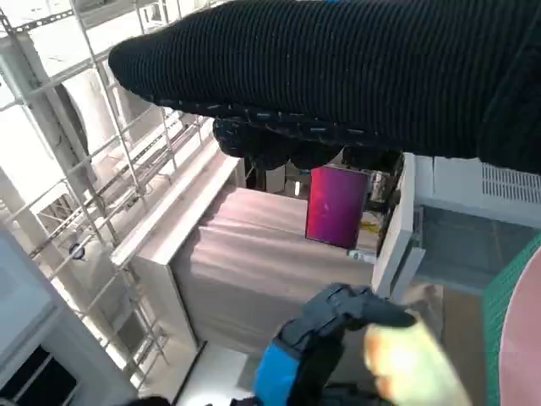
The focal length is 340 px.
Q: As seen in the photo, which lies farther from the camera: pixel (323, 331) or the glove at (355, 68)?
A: pixel (323, 331)
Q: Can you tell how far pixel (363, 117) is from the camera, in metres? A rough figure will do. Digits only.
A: 0.07
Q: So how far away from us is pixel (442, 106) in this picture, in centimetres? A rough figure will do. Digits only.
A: 6
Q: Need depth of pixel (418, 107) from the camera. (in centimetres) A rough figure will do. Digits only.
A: 6
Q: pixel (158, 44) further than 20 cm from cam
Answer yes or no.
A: No
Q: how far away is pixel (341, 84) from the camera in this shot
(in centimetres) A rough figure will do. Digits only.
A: 7
